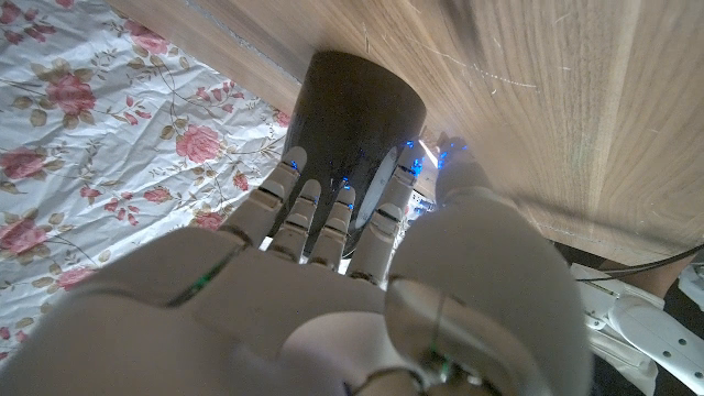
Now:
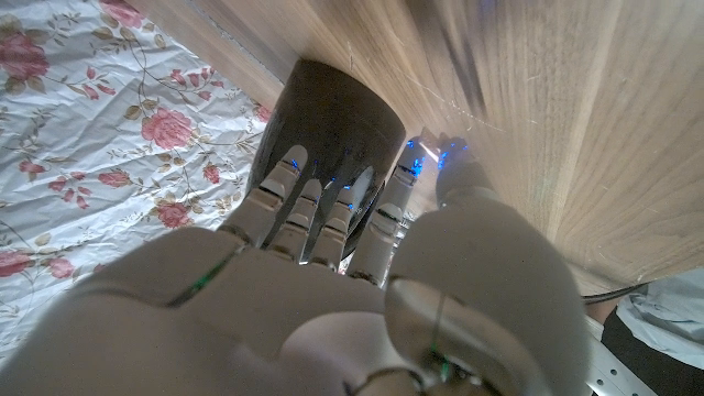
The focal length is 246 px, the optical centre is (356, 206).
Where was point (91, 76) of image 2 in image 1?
[130, 104]
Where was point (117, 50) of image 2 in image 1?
[149, 76]
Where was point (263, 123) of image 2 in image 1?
[283, 128]
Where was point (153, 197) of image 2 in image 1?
[191, 209]
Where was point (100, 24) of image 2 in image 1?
[133, 56]
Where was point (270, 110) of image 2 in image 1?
[288, 114]
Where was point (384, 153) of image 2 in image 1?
[407, 132]
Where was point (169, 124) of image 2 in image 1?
[199, 139]
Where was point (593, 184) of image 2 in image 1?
[640, 129]
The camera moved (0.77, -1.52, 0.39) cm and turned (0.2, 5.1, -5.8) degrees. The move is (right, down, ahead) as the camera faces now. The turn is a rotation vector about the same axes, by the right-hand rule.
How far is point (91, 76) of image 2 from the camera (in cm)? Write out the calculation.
Match in image 1: (130, 104)
Lens distortion: small, but non-square pixels can throw off triangulation
Depth by eye: about 41.9 cm
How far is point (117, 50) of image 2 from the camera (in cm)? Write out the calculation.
Match in image 1: (149, 76)
Lens distortion: small, but non-square pixels can throw off triangulation
Depth by eye: about 42.8 cm
